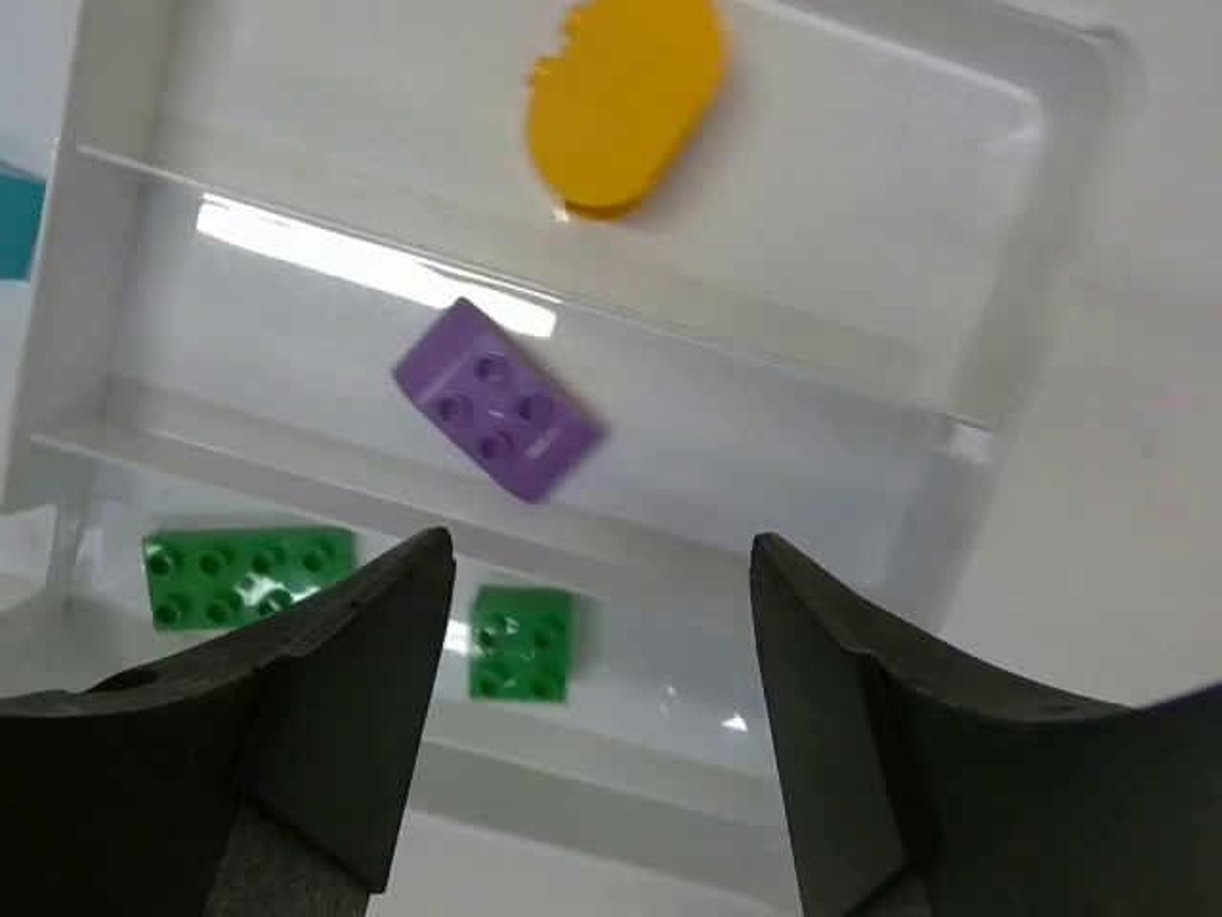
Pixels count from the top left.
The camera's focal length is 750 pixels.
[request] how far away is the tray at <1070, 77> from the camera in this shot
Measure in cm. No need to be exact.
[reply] 22
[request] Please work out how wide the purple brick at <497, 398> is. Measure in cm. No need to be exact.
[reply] 3
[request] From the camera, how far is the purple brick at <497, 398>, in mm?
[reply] 216
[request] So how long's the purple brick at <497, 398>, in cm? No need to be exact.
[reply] 6
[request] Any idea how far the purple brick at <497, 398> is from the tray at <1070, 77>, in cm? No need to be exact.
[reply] 19
